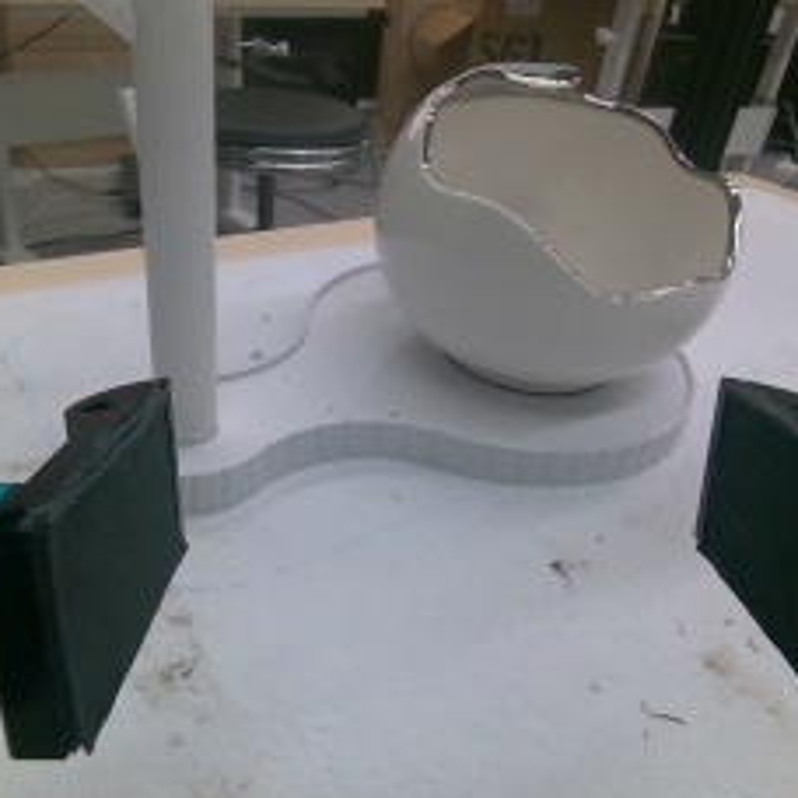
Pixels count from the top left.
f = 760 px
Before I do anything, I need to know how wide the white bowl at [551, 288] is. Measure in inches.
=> 4.9
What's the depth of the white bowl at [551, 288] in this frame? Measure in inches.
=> 9.6
